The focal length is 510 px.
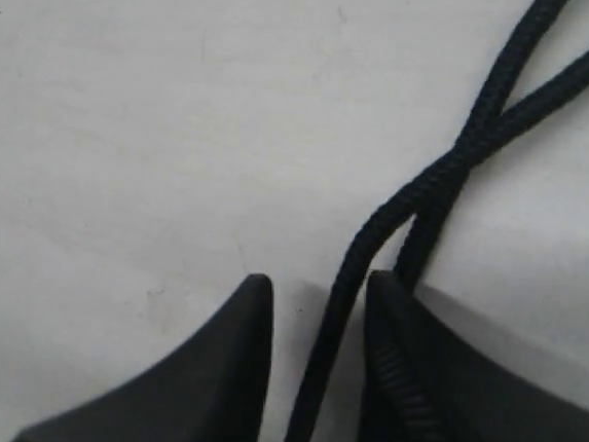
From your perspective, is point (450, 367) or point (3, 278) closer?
point (450, 367)

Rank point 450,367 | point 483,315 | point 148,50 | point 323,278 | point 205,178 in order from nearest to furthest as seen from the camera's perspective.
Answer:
point 450,367
point 483,315
point 323,278
point 205,178
point 148,50

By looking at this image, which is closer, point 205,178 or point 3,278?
point 205,178

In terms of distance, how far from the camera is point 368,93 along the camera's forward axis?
14.4 cm

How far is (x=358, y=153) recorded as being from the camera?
143mm

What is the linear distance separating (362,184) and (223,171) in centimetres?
4.8

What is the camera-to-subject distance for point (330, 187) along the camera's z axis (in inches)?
5.71

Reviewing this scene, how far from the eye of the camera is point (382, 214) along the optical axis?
0.119 metres

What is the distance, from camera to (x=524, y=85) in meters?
0.125

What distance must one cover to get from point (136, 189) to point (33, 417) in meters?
0.087

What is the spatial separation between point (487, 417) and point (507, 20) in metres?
0.107

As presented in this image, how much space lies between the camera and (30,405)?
185mm

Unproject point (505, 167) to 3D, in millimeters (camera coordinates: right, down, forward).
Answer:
(52, -13, 123)

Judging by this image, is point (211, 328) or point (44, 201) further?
point (44, 201)

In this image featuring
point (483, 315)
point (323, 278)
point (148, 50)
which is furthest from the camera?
point (148, 50)

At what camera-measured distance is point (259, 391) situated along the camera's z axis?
10.2 cm

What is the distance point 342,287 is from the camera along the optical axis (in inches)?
4.83

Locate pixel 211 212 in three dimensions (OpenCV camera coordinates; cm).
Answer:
(-2.7, -0.3, 16.3)

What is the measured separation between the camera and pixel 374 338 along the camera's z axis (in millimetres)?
109

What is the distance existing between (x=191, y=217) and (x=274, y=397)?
0.201 ft

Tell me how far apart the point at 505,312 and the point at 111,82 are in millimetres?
159

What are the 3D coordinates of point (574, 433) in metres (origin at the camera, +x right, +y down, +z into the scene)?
(0.031, 0.023, 0.057)

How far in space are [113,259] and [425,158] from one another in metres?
0.110
